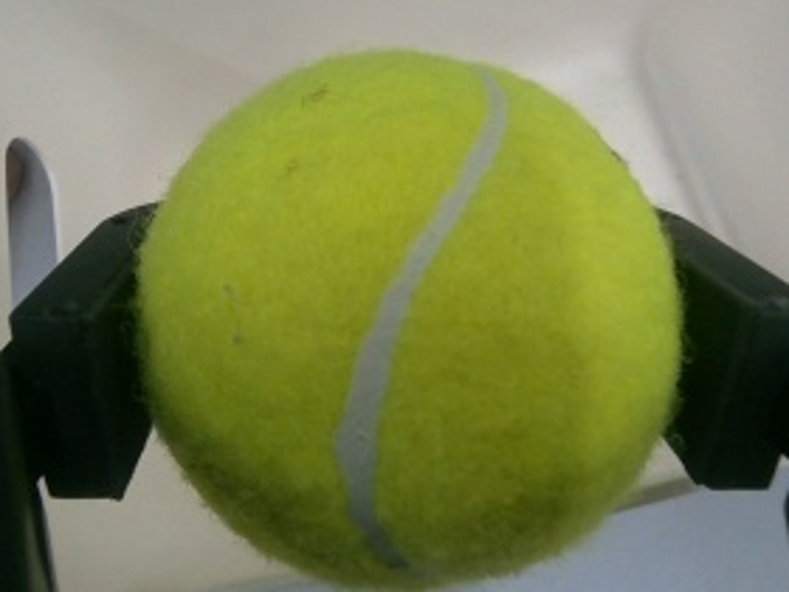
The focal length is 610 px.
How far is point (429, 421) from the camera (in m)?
0.06
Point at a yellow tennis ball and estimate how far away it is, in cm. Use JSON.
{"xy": [407, 300], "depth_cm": 6.3}
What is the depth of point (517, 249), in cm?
6.4
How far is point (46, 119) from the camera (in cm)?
20.0
